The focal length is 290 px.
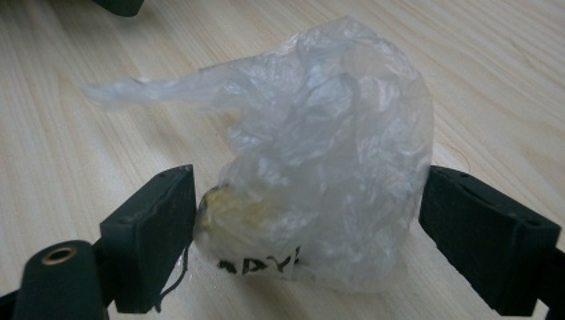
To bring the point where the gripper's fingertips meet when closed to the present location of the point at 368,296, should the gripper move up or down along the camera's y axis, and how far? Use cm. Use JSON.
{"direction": "down", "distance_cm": 4.7}

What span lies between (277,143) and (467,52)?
146 mm

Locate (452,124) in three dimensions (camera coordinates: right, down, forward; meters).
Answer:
(0.090, -0.019, 0.151)

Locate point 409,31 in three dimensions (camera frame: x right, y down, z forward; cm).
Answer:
(7.9, -8.0, 17.7)

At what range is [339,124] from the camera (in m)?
0.097

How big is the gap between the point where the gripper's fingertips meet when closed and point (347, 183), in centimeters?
2.5

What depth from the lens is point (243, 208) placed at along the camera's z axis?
8.9 cm

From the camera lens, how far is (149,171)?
141mm

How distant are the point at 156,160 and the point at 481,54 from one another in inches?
7.62

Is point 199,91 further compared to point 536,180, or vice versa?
point 536,180

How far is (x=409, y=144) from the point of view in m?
0.096

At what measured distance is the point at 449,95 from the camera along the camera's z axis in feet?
0.520

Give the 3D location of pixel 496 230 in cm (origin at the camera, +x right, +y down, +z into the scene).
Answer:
(5.1, 1.6, 6.8)

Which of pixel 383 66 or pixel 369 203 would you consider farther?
pixel 383 66

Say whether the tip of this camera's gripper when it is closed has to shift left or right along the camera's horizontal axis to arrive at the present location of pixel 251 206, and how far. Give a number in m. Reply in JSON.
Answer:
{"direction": "left", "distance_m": 0.018}

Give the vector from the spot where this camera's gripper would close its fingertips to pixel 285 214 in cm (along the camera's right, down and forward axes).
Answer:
(-0.8, 0.8, -2.5)

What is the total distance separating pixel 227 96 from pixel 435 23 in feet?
0.486

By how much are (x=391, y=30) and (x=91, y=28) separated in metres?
0.186

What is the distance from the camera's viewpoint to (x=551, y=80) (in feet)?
0.533

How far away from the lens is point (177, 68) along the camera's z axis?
0.166m

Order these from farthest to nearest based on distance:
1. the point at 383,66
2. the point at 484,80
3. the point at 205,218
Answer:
the point at 484,80
the point at 383,66
the point at 205,218

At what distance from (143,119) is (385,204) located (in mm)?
128

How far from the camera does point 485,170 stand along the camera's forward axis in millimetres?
141

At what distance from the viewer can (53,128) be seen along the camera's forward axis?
150 millimetres

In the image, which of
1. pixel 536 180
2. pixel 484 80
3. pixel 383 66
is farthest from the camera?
pixel 484 80

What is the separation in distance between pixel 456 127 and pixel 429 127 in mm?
65

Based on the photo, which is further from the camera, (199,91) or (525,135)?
(525,135)
